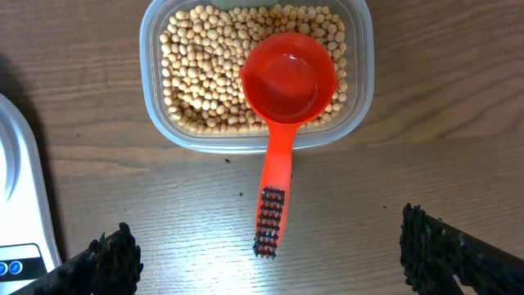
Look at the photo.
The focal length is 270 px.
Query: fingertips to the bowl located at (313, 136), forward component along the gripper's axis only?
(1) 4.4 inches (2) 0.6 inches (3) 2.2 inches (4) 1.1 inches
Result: (1) 4.4 inches
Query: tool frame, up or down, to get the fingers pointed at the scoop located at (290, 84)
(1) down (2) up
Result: (2) up
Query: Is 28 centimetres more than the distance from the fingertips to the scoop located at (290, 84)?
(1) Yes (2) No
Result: (1) Yes
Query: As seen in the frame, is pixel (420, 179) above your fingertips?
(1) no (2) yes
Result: (2) yes
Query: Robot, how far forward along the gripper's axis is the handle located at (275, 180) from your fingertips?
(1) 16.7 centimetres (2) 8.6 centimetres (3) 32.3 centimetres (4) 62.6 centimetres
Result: (2) 8.6 centimetres
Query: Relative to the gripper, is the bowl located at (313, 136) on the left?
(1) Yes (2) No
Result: (2) No
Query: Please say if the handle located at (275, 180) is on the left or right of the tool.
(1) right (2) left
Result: (1) right
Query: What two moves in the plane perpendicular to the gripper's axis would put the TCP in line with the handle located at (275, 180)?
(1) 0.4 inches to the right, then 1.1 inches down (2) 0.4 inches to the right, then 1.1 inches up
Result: (1) 0.4 inches to the right, then 1.1 inches down
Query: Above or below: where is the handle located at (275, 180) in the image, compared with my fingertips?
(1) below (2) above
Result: (2) above
